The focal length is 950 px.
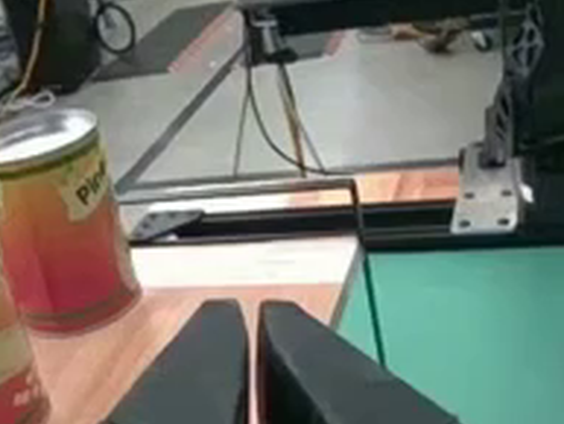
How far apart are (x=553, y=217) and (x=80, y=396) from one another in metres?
0.468

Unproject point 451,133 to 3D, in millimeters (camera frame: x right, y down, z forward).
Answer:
(572, -276, 3354)

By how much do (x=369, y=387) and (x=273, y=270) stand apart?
419 mm

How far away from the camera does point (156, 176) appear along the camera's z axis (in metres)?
3.410

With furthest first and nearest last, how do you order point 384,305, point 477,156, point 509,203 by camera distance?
point 477,156
point 509,203
point 384,305

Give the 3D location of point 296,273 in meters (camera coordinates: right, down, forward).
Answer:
(0.006, 0.031, 0.495)

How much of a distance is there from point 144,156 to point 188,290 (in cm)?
312.1

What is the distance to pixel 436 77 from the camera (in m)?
3.868

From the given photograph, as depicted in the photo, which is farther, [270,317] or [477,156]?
[477,156]

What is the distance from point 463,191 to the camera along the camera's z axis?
33.43 inches

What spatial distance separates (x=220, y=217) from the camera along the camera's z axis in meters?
0.881

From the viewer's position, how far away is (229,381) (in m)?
0.082

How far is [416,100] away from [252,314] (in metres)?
3.312

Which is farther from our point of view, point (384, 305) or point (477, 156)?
point (477, 156)

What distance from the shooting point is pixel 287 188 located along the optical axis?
3.039ft

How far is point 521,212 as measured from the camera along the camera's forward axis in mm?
798

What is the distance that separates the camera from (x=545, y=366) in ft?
2.072

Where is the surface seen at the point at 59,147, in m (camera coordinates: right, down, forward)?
(-0.106, -0.031, 0.442)

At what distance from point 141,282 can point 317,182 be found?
426mm

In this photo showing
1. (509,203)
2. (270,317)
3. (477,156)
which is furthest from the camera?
(477,156)

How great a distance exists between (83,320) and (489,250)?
1.321 ft

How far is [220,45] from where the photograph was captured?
15.666 ft
